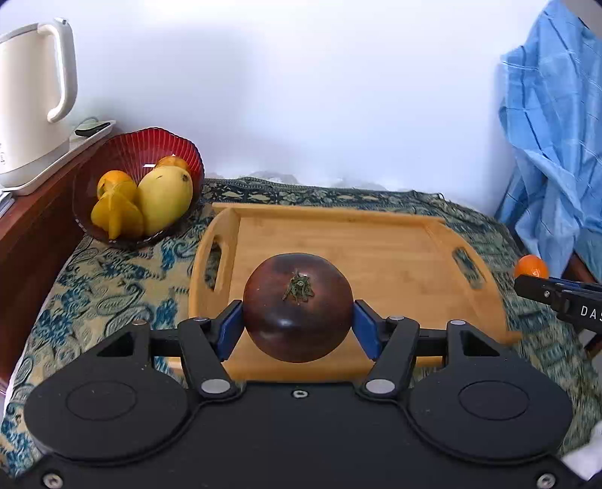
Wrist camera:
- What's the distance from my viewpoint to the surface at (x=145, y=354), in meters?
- It's 0.071 m away.
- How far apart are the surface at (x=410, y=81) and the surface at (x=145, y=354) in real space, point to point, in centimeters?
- I get 62.0 cm.
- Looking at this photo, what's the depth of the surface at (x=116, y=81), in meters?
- About 0.438 m from the camera.
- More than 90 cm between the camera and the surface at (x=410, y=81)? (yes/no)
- no
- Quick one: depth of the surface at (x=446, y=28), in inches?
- Somewhere near 16.0 in.
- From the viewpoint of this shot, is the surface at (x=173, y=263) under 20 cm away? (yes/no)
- no
